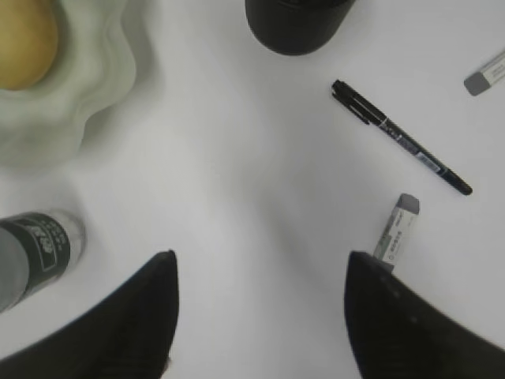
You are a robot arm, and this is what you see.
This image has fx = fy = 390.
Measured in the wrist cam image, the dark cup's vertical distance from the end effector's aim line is 7.2 cm up.
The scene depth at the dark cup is 24.9 cm.
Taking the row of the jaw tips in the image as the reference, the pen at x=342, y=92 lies above it.
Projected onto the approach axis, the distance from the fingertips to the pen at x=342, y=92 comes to 20.4 cm.
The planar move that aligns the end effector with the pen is 6.6 cm to the right and 2.4 cm up.
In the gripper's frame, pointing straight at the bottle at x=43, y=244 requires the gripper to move down.
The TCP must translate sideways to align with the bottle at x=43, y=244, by 14.1 cm to the left.
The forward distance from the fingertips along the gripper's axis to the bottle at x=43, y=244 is 12.3 cm.
